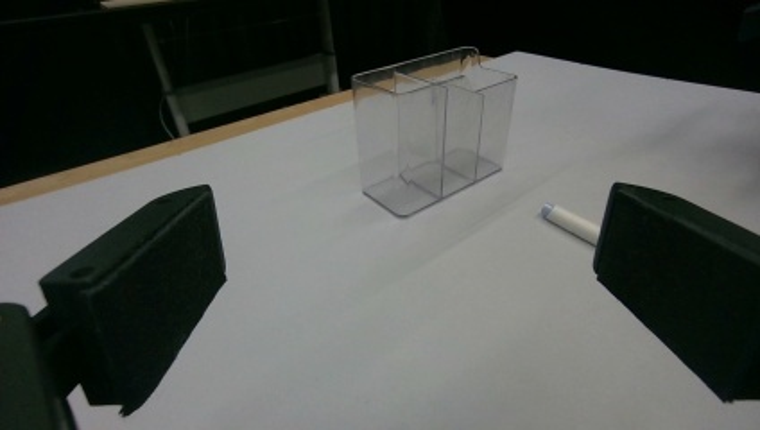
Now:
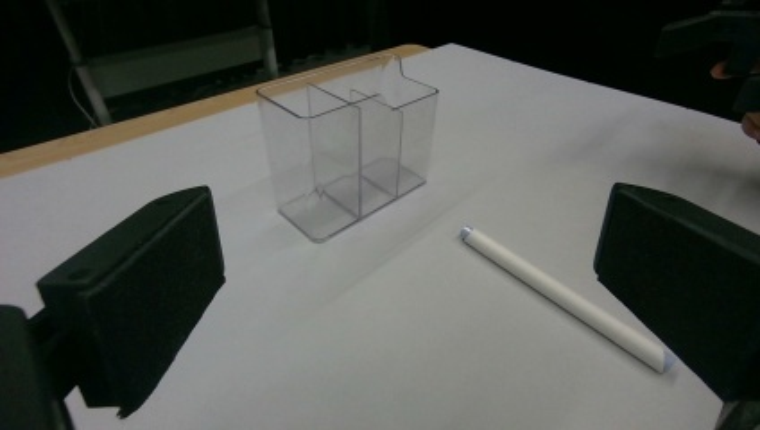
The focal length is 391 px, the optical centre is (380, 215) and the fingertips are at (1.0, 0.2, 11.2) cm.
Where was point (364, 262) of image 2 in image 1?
[447, 236]
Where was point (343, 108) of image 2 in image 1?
[431, 87]
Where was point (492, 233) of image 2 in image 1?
[574, 210]
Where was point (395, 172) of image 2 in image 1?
[473, 160]
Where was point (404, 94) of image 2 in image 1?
[484, 79]
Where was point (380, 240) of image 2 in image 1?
[461, 219]
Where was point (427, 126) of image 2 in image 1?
[506, 112]
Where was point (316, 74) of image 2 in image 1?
[401, 64]
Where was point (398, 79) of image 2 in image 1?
[477, 69]
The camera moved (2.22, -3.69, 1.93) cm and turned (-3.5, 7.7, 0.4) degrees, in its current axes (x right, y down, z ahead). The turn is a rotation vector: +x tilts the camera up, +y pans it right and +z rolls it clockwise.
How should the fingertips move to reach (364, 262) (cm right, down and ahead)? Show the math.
Same point in image 1: (447, 236)
Lens distortion: small
Without the rotation = (447, 236) rotated by (3.5, -7.7, -0.4) degrees = (394, 212)
Disparity in y = 212 − 262 = -50 px
Pixels from centre = 212 − 215 = -3 px
Depth = (focal length × move down − pixels from centre × move ahead) ÷ disparity = (391 × (-3.69) − (-3) × 1.93) ÷ (-50) = (-1442.79 − (-5.79)) ÷ (-50) = -1437 ÷ (-50) = 28.7 cm
Right of the camera = (x − centre x) × depth ÷ focal length = (364 − 380) × 28.7 ÷ 391 = -1.2 cm
Down from the camera = (y − centre y) × depth ÷ focal length = (262 − 215) × 28.7 ÷ 391 = 3.4 cm
Offset = (right, down, depth) − fingertips = (-1.2, 3.4, 28.7) − (1.0, 0.2, 11.2) = (-2.2, 3.2, 17.5) cm
If I closed now, would that point be between the fingertips? no
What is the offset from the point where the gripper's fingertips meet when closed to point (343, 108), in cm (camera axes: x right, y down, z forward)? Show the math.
Same point in image 1: (431, 87)
Lens distortion: small
Without the rotation = (431, 87) rotated by (3.5, -7.7, -0.4) degrees = (378, 61)
Disparity in y = 61 − 108 = -47 px
Pixels from centre = 61 − 215 = -154 px
Depth = (focal length × move down − pixels from centre × move ahead) ÷ disparity = (391 × (-3.69) − (-154) × 1.93) ÷ (-47) = (-1442.79 − (-297.22)) ÷ (-47) = -1145.57 ÷ (-47) = 24.4 cm
Right of the camera = (x − centre x) × depth ÷ focal length = (343 − 380) × 24.4 ÷ 391 = -2.3 cm
Down from the camera = (y − centre y) × depth ÷ focal length = (108 − 215) × 24.4 ÷ 391 = -6.7 cm
Offset = (right, down, depth) − fingertips = (-2.3, -6.7, 24.4) − (1.0, 0.2, 11.2) = (-3.3, -6.9, 13.2) cm
If I closed now, would that point be between the fingertips? no
